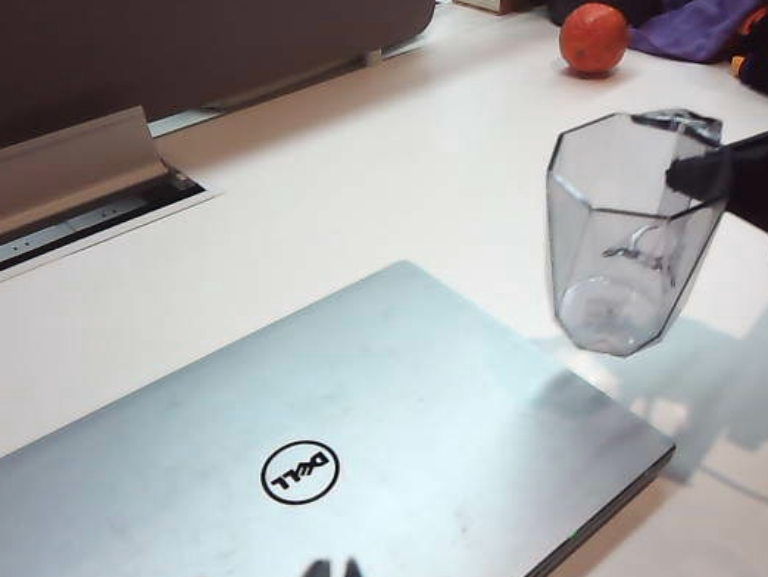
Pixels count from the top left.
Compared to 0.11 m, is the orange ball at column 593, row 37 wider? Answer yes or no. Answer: No
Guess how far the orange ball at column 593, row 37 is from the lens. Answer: Approx. 0.751 m
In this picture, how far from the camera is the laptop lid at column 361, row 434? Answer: Approx. 0.359 m
